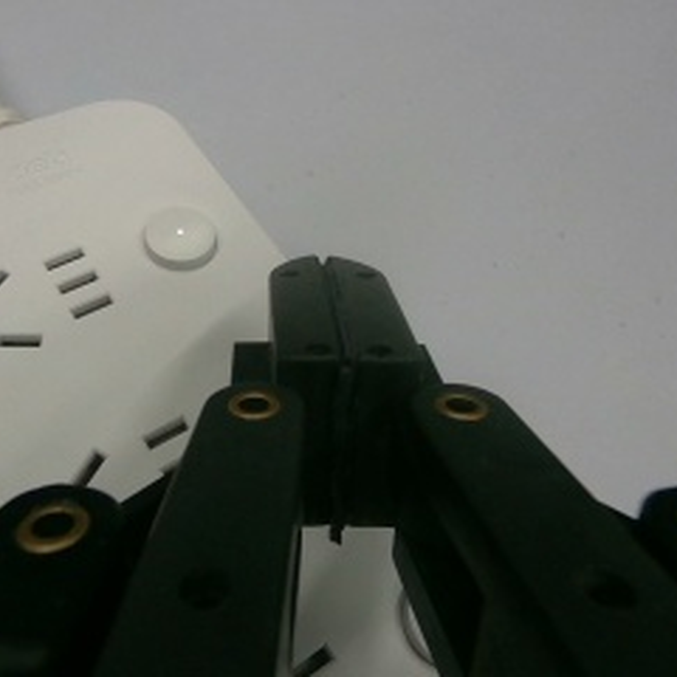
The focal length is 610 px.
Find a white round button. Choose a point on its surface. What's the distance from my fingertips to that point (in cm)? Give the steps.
Where the fingertips would meet: at (306, 312), depth ≈ 10.8 cm
White round button: at (181, 238), depth ≈ 12.5 cm
Forward = object depth - fingertip depth = 12.5 - 10.8 = 1.7 cm
Right of the fingertips ≈ -2.5 cm
Down from the fingertips ≈ -1.6 cm
Distance = √(forward² + right² + down²) = √(1.7² + (-2.5)² + (-1.6)²) = 3.4 cm
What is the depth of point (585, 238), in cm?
18.4
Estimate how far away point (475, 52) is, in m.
0.226
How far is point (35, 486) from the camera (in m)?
0.098
